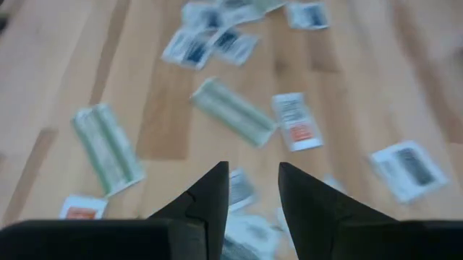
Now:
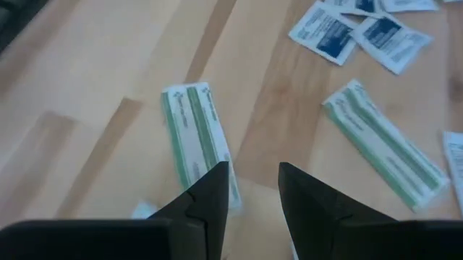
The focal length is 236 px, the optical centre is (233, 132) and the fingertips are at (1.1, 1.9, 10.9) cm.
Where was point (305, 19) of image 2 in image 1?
[172, 42]
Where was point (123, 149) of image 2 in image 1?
[49, 167]
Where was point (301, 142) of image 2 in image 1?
[180, 127]
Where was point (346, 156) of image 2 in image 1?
[212, 128]
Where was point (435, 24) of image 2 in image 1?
[261, 28]
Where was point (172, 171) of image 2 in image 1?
[90, 169]
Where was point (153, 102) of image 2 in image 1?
[66, 127]
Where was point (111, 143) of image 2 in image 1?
[36, 165]
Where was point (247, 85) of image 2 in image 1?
[137, 97]
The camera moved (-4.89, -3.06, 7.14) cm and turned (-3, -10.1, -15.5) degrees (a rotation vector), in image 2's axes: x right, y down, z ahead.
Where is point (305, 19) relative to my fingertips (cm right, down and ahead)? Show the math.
Match in image 1: (172, 42)
Lens distortion: small
With the camera's turn undone = (172, 42) rotated by (3, 10.1, 15.5) degrees = (241, 22)
Disparity in x = 241 - 305 = -64 px
Pixels from centre = 241 - 233 = 8 px
Depth = (focal length * move right - pixels from centre * move ahead) / disparity = (236 * (-4.89) - 8 * 7.14) / (-64) = (-1154.04 - 57.12) / (-64) = -1211.16 / (-64) = 18.9 cm
Right of the camera = (x - centre x) * depth / focal length = (305 - 233) * 18.9 / 236 = 5.8 cm
Down from the camera = (y - centre y) * depth / focal length = (19 - 132) * 18.9 / 236 = -9.0 cm
Offset = (right, down, depth) - fingertips = (5.8, -9.0, 18.9) - (1.1, 1.9, 10.9) = (4.7, -10.9, 8.0) cm
Is that point where the fingertips would close? no
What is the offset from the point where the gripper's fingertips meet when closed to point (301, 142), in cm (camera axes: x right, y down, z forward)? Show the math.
Match in image 1: (180, 127)
Lens distortion: small
With the camera's turn undone = (180, 127) rotated by (3, 10.1, 15.5) degrees = (227, 107)
Disparity in x = 227 - 301 = -74 px
Pixels from centre = 227 - 233 = -6 px
Depth = (focal length * move right - pixels from centre * move ahead) / disparity = (236 * (-4.89) - (-6) * 7.14) / (-74) = (-1154.04 - (-42.84)) / (-74) = -1111.2 / (-74) = 15.0 cm
Right of the camera = (x - centre x) * depth / focal length = (301 - 233) * 15.0 / 236 = 4.3 cm
Down from the camera = (y - centre y) * depth / focal length = (142 - 132) * 15.0 / 236 = 0.6 cm
Offset = (right, down, depth) - fingertips = (4.3, 0.6, 15.0) - (1.1, 1.9, 10.9) = (3.2, -1.3, 4.1) cm
Is that point where the fingertips would close? no
